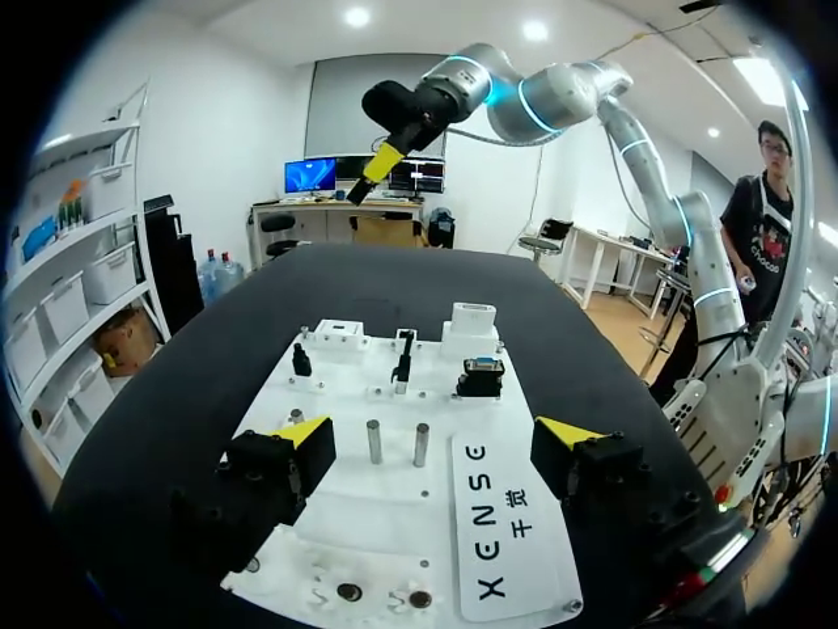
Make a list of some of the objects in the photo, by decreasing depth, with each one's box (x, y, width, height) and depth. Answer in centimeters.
computer monitor: [389, 159, 56, 35], 259.2 cm
computer monitor: [285, 159, 52, 35], 254.1 cm
black stool: [519, 219, 55, 46], 212.9 cm
white desk: [559, 225, 114, 93], 204.2 cm
black stool: [261, 212, 38, 46], 189.6 cm
white plastic block: [441, 321, 58, 39], 29.3 cm
white plastic block: [452, 303, 44, 32], 28.6 cm
white plastic block: [306, 320, 63, 31], 28.5 cm
metal peg: [414, 423, 15, 45], 15.5 cm
metal peg: [367, 419, 15, 46], 15.3 cm

